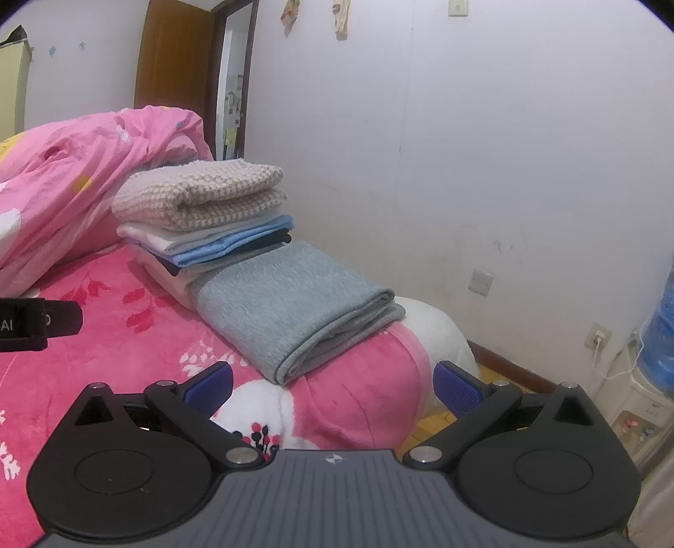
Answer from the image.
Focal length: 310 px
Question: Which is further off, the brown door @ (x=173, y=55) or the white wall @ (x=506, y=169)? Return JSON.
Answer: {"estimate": "brown door"}

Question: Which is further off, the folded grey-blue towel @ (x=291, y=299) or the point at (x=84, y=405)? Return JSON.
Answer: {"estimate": "folded grey-blue towel @ (x=291, y=299)"}

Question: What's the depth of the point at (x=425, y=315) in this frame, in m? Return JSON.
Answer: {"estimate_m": 0.500}

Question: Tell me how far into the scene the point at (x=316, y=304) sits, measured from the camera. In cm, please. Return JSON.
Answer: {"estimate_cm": 41.8}

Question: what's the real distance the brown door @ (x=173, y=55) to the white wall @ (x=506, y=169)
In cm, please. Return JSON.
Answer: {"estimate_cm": 268.6}

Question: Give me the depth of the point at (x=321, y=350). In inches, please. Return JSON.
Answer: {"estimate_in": 14.8}

